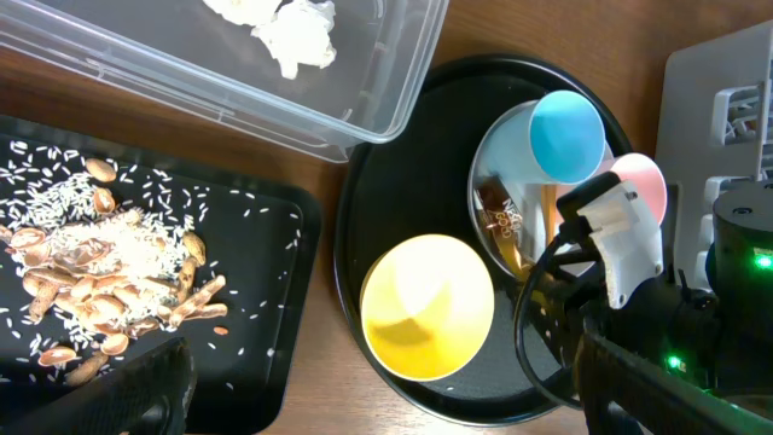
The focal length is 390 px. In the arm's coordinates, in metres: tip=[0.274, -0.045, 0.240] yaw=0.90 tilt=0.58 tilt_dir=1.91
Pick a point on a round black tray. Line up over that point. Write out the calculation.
Round black tray: pixel (404, 197)
Going straight down, the gripper lands at: (289, 264)
Error right in the picture ≈ 0.102 m
Error up in the picture ≈ 0.059 m
Picture right, in the arm's axes = (cos(yaw), sin(yaw)) = (cos(0.90), sin(0.90)) = (0.622, 0.783)
Picture up, in the arm's axes = (-sin(yaw), cos(yaw)) = (-0.783, 0.622)
Move = error right · picture right + error up · picture up = 0.102 · (0.622, 0.783) + 0.059 · (-0.783, 0.622) = (0.017, 0.117) m
Goal = tip + move = (0.274, -0.045) + (0.017, 0.117) = (0.291, 0.072) m
Length of the move = √(0.017² + 0.117²) = 0.118 m
Already lined up (within 0.02 m)? 0.118 ≥ 0.02, so no
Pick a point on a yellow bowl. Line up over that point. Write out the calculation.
Yellow bowl: pixel (428, 289)
Going straight down, the gripper lands at: (289, 264)
Error right in the picture ≈ 0.127 m
Error up in the picture ≈ -0.026 m
Picture right, in the arm's axes = (cos(yaw), sin(yaw)) = (cos(0.90), sin(0.90)) = (0.622, 0.783)
Picture up, in the arm's axes = (-sin(yaw), cos(yaw)) = (-0.783, 0.622)
Move = error right · picture right + error up · picture up = 0.127 · (0.622, 0.783) + (-0.026) · (-0.783, 0.622) = (0.099, 0.083) m
Goal = tip + move = (0.274, -0.045) + (0.099, 0.083) = (0.373, 0.038) m
Length of the move = √(0.099² + 0.083²) = 0.129 m
Already lined up (within 0.02 m)? 0.129 ≥ 0.02, so no
